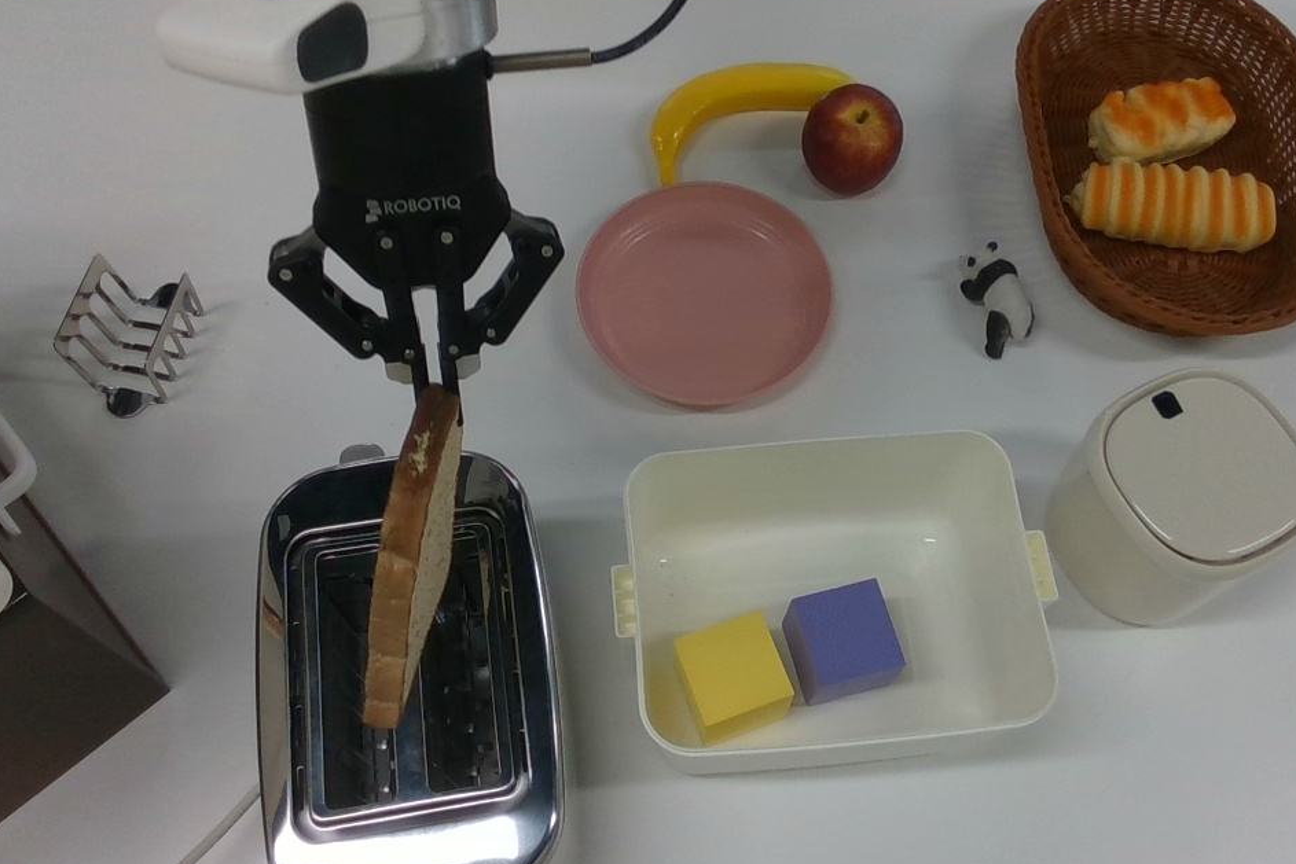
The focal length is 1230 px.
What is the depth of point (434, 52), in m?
0.464
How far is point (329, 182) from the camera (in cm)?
50.3
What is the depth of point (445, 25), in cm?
46.2
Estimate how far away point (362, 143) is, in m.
0.483
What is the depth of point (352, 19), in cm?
43.3
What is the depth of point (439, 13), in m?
0.457
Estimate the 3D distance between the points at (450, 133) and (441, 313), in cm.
9.0
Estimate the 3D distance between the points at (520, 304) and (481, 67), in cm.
10.9
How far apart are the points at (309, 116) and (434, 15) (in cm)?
7.4
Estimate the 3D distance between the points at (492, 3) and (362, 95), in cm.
6.3
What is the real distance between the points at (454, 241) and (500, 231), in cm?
2.3
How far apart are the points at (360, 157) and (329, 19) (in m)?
0.070
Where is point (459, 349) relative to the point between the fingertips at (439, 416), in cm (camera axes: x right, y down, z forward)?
1.6, -3.1, -3.1
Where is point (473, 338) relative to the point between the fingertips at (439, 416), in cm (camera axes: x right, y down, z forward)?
2.1, -3.6, -2.6
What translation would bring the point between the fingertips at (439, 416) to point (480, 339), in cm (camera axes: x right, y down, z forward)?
2.4, -3.6, -2.5
